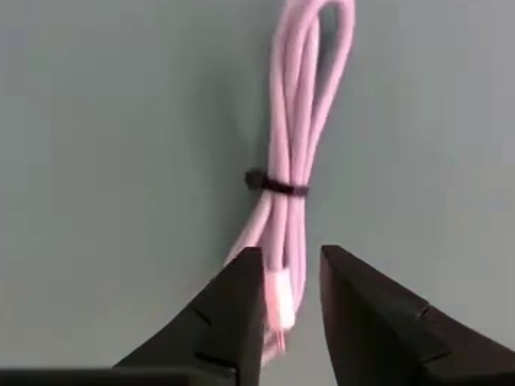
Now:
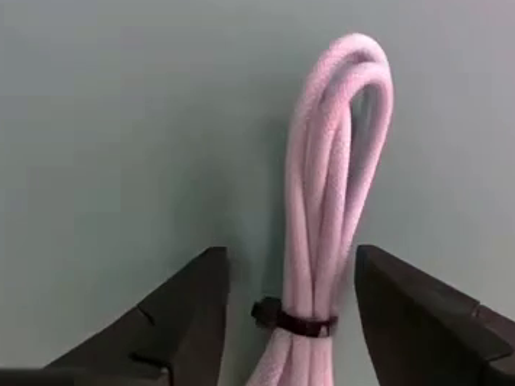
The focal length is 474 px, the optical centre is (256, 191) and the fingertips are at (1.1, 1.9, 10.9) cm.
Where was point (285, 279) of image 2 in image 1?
[269, 153]
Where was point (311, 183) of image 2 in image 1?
[288, 75]
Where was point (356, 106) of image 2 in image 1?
[326, 24]
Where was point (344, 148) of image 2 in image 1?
[313, 49]
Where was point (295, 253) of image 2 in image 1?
[277, 131]
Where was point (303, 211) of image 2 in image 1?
[282, 96]
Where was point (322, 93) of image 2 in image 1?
[296, 6]
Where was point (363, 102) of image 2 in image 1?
[333, 22]
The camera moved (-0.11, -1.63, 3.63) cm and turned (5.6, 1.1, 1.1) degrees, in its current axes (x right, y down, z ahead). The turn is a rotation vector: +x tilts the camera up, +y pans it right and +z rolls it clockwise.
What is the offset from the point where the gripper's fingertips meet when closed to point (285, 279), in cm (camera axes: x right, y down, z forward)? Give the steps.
Match in image 1: (269, 153)
Lens distortion: small
With the camera's turn undone = (269, 153) rotated by (-5.6, -1.1, -1.1) degrees = (260, 199)
Disparity in y = 199 - 279 = -80 px
Pixels from centre = 199 - 191 = 8 px
Depth = (focal length · move down - pixels from centre · move ahead) / disparity = (474 · (-1.63) - 8 · 3.63) / (-80) = (-772.62 - 29.04) / (-80) = -801.66 / (-80) = 10.0 cm
Right of the camera = (x - centre x) · depth / focal length = (285 - 256) · 10.0 / 474 = 0.6 cm
Down from the camera = (y - centre y) · depth / focal length = (279 - 191) · 10.0 / 474 = 1.9 cm
Offset = (right, down, depth) - fingertips = (0.6, 1.9, 10.0) - (1.1, 1.9, 10.9) = (-0.5, 0.0, -0.9) cm
Would closing now pinch that exact spot? yes
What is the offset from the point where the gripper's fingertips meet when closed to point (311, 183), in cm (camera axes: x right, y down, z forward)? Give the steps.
Match in image 1: (288, 75)
Lens distortion: small
With the camera's turn undone = (288, 75) rotated by (-5.6, -1.1, -1.1) degrees = (277, 123)
Disparity in y = 123 - 183 = -60 px
Pixels from centre = 123 - 191 = -68 px
Depth = (focal length · move down - pixels from centre · move ahead) / disparity = (474 · (-1.63) - (-68) · 3.63) / (-60) = (-772.62 - (-246.84)) / (-60) = -525.78 / (-60) = 8.8 cm
Right of the camera = (x - centre x) · depth / focal length = (311 - 256) · 8.8 / 474 = 1.0 cm
Down from the camera = (y - centre y) · depth / focal length = (183 - 191) · 8.8 / 474 = -0.1 cm
Offset = (right, down, depth) - fingertips = (1.0, -0.1, 8.8) - (1.1, 1.9, 10.9) = (-0.1, -2.0, -2.1) cm
Would closing now pinch that exact spot? no
